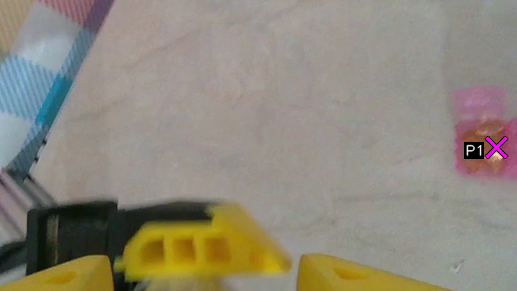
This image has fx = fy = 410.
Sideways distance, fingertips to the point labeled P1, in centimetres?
19.2 cm right
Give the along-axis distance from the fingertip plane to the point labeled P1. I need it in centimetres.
16.6 cm
